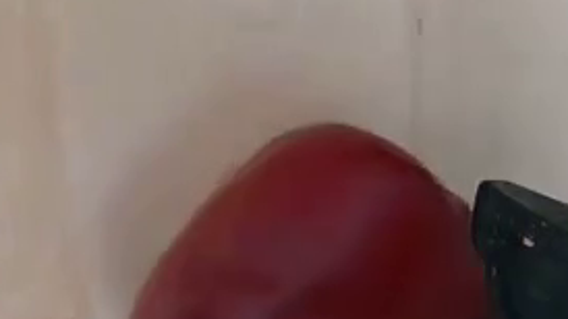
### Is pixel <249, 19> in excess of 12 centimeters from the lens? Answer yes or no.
yes

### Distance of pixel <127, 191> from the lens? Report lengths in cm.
16.4

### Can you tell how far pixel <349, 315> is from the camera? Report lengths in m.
0.131

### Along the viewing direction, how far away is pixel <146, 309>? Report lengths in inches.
5.5

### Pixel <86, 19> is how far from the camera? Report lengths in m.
0.148

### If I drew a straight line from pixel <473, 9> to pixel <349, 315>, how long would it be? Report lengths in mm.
88

